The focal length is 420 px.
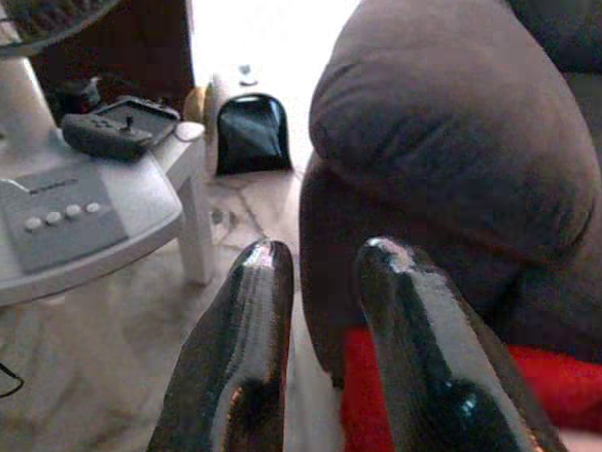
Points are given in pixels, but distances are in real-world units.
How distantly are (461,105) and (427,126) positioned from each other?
0.101ft

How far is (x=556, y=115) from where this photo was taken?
1.131 ft

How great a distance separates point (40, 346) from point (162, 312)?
0.236 meters

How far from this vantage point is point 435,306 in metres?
0.068

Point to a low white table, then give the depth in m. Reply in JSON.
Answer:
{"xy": [195, 227], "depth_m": 0.779}

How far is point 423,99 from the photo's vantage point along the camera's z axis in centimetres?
31.6

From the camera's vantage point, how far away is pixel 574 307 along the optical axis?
41.6 cm

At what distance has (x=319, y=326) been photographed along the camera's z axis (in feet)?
1.944

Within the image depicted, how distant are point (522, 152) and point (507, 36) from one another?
6.68 inches

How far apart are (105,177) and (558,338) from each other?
53.0 cm

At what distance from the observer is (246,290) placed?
0.073 metres

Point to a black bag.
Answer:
[251, 133]

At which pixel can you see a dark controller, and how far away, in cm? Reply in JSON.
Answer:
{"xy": [121, 131], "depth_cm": 49.9}

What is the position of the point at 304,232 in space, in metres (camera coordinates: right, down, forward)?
(0.003, 0.008, 0.471)

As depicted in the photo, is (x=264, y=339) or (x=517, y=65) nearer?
(x=264, y=339)

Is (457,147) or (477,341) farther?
(457,147)

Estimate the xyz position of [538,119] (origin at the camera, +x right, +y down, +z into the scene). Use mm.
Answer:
(188, -84, 328)

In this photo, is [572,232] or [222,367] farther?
[572,232]

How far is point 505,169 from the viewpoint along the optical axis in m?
0.315

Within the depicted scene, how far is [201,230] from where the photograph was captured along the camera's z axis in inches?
31.24
